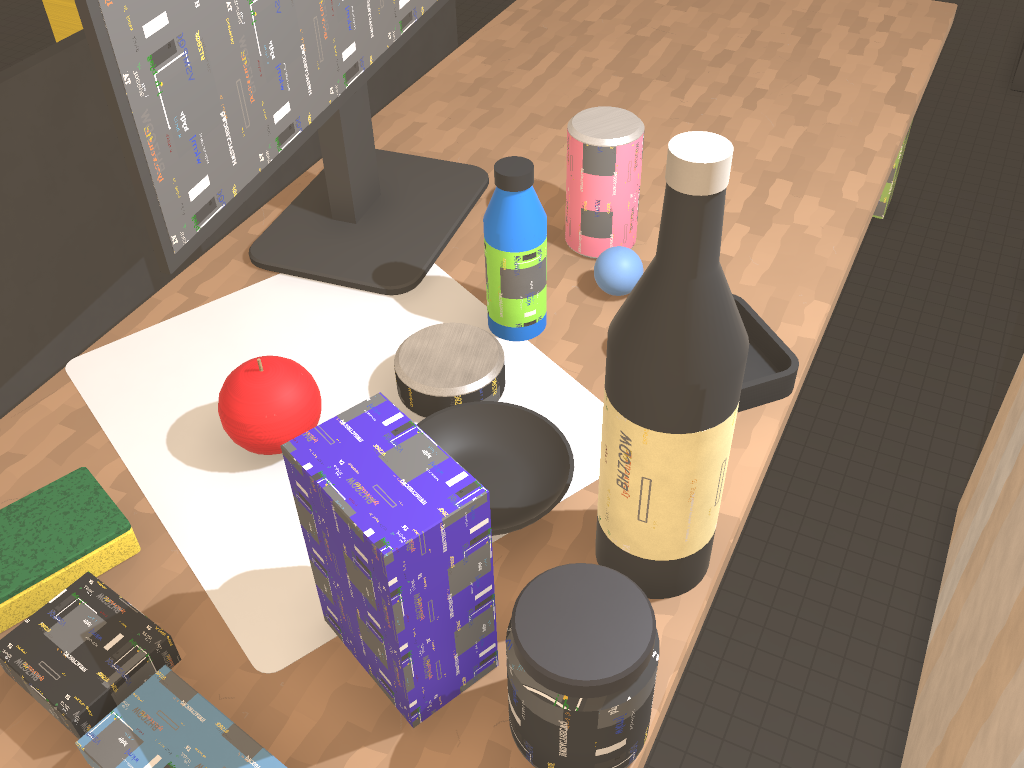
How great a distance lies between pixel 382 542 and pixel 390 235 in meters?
0.51

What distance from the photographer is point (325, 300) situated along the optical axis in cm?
87.5

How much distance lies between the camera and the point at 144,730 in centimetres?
55.1

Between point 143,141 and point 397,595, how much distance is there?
1.090 feet

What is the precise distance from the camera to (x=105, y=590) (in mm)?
617

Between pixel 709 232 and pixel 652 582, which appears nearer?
pixel 709 232

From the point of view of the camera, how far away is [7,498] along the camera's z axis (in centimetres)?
71.2

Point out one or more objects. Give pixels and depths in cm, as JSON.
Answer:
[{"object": "jar", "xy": [581, 668], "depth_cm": 48.7}, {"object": "box", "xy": [85, 653], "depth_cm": 58.4}]

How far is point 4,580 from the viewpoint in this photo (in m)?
0.62

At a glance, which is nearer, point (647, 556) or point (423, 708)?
point (423, 708)

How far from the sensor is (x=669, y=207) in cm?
47.7

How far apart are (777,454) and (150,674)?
156.0cm

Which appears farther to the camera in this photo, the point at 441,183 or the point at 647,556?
the point at 441,183

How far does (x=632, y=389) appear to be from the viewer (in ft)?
1.74

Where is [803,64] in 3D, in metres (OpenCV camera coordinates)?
(0.351, -0.385, 1.201)

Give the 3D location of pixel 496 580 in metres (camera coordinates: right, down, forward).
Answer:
(-0.010, 0.128, 0.651)

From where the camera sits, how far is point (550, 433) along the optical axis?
2.350 feet
